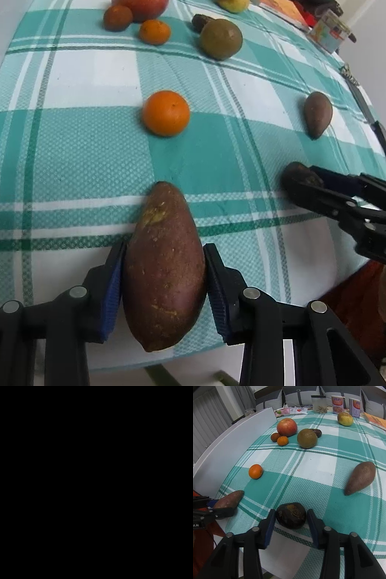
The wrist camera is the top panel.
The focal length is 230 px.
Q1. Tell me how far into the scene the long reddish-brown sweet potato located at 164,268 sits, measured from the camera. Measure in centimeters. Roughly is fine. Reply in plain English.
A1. In this image, the depth of the long reddish-brown sweet potato located at 164,268 is roughly 9 cm.

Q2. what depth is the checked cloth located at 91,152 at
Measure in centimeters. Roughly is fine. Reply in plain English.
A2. Along the camera's viewing axis, the checked cloth located at 91,152 is 14 cm out.

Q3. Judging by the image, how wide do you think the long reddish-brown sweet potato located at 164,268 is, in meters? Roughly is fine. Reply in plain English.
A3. A gripper closing on the long reddish-brown sweet potato located at 164,268 needs an opening of about 0.04 m.

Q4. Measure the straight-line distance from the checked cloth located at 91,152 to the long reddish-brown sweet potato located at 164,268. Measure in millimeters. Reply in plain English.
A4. From the checked cloth located at 91,152 to the long reddish-brown sweet potato located at 164,268 it is 88 mm.

